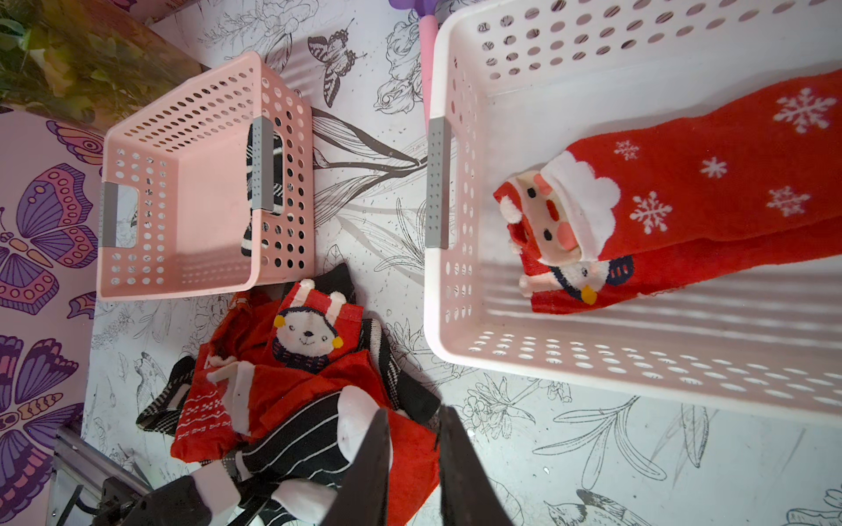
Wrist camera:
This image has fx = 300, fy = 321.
1. TCP to the Santa sock located at x=735, y=174, side/vertical/depth components, in centimetres? Round it. Return JSON. Positive means left and down and forward.
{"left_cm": -18, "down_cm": -5, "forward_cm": 11}
2. how far to the white basket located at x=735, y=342 from the fingertips
(in centimetres) Round it. Return JSON.
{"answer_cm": 22}
